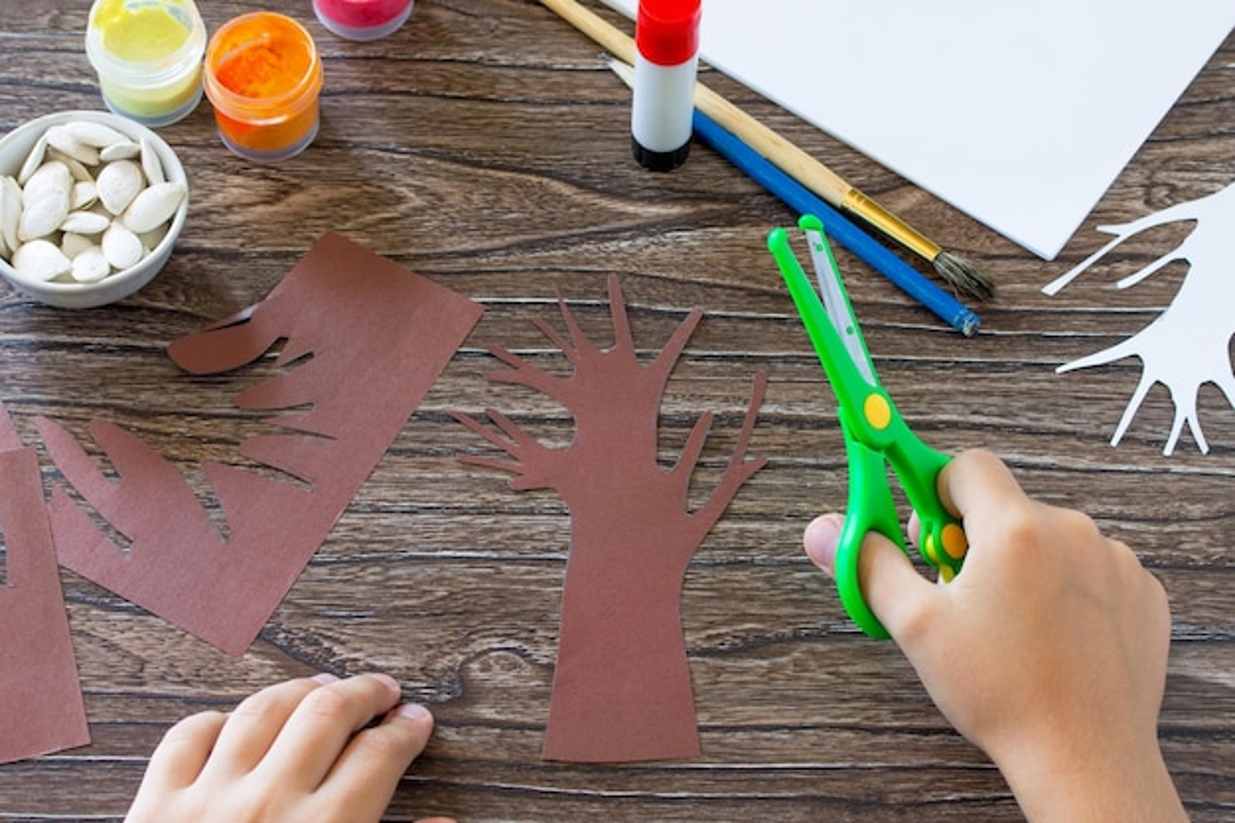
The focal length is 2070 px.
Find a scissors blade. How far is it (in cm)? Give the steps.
Pixel: (837, 300)
Edge pixels: (807, 220), (871, 385)
Size in pixels = √((871 - 807)² + (385 - 220)²) = 177 px
True size ≈ 5.3 cm
Distance from the camera = focal length · true size / size in pixels = 2070 · 5.3 / 177 = 62.0 cm
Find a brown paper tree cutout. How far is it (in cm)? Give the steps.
Pixel: (618, 541)
Edge pixels: (610, 281), (630, 758)
Size in pixels = √((630 - 610)² + (758 - 281)²) = 477 px
True size ≈ 14.2 cm
Distance from the camera = focal length · true size / size in pixels = 2070 · 14.2 / 477 = 61.6 cm
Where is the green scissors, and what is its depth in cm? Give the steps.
Pixel: (867, 429)
Edge pixels: (803, 216), (886, 634)
Size in pixels = √((886 - 803)² + (634 - 216)²) = 426 px
True size ≈ 12.2 cm
Distance from the camera = focal length · true size / size in pixels = 2070 · 12.2 / 426 = 59.3 cm
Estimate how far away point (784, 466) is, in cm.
63.4
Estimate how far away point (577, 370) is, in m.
0.647
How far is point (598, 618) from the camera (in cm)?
60.9
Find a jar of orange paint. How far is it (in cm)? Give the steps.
Pixel: (263, 85)
Edge pixels: (255, 12), (273, 158)
Size in pixels = √((273 - 255)² + (158 - 12)²) = 147 px
True size ≈ 4.8 cm
Distance from the camera = focal length · true size / size in pixels = 2070 · 4.8 / 147 = 67.6 cm
